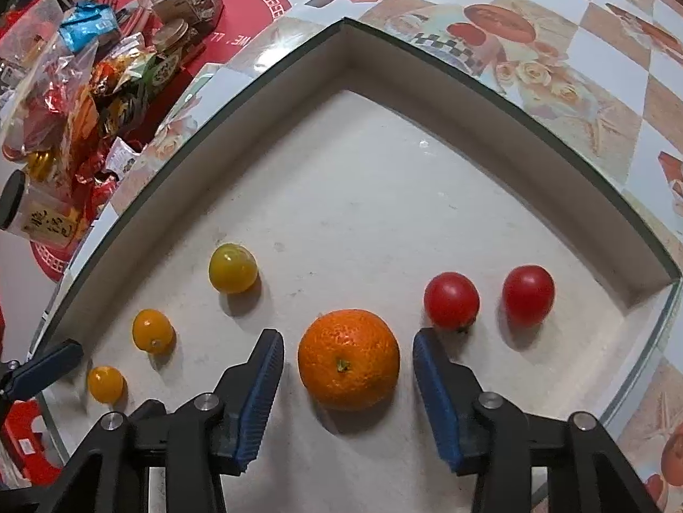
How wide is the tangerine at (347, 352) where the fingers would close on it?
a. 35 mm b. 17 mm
a
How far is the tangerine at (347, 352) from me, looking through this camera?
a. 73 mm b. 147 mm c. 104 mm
c
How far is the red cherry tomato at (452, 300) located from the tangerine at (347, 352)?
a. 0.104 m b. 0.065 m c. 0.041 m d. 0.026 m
c
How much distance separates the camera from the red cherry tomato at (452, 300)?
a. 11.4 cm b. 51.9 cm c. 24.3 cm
a
